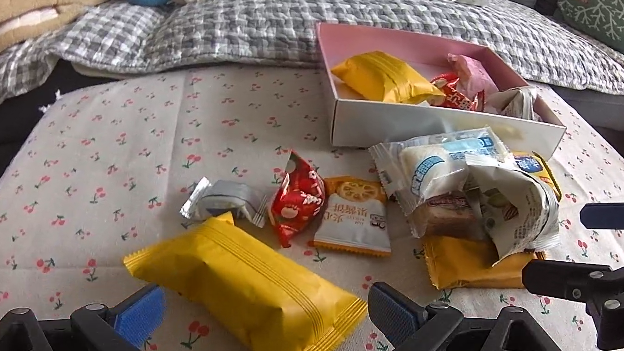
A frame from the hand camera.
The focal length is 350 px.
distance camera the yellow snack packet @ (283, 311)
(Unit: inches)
5.9 inches
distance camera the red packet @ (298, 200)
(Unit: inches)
8.5 inches
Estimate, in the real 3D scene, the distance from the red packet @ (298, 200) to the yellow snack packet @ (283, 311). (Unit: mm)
85 millimeters
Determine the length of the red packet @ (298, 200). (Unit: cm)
5.5 centimeters
